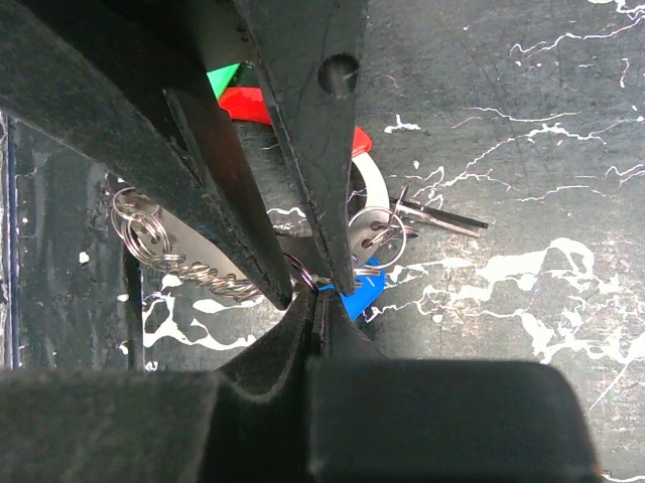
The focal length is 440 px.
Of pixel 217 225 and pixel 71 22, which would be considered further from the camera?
pixel 217 225

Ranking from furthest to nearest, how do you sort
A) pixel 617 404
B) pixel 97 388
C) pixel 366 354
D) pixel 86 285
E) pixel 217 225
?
pixel 86 285 > pixel 617 404 > pixel 217 225 > pixel 366 354 > pixel 97 388

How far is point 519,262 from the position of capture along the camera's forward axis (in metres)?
0.20

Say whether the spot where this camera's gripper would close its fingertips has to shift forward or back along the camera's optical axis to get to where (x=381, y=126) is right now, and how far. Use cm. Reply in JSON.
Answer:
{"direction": "forward", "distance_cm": 5.6}

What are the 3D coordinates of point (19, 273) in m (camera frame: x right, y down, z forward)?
(-0.159, 0.017, 0.234)

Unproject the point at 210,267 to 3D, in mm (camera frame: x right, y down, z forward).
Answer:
(-47, 11, 186)

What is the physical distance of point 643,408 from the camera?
0.18m

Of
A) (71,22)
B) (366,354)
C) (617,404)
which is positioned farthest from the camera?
(617,404)

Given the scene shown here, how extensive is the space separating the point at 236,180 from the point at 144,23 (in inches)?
1.66

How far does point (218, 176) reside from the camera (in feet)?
0.34

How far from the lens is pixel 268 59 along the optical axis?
0.07 meters

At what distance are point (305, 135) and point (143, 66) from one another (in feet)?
0.11

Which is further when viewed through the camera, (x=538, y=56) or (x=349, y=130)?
(x=538, y=56)

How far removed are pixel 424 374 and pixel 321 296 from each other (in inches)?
3.94

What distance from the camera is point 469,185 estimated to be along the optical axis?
19.9 centimetres

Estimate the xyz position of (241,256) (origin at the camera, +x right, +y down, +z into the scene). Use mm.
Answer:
(-21, 4, 117)

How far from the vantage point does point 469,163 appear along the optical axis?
0.653 feet

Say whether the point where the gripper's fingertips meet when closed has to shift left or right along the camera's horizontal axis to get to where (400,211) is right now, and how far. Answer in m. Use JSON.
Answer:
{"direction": "right", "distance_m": 0.038}

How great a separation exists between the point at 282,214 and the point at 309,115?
0.418 ft

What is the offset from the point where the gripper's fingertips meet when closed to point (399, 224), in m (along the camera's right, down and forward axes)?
(0.037, -0.027, 0.048)

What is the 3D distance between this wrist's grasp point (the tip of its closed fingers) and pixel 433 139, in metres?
0.10

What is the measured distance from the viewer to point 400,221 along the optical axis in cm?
19.9

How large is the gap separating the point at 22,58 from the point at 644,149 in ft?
0.74

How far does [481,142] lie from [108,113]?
0.17 meters

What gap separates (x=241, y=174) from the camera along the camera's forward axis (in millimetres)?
127

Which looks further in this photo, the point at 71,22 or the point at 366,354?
the point at 366,354

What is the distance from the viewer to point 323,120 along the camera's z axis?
0.288 ft
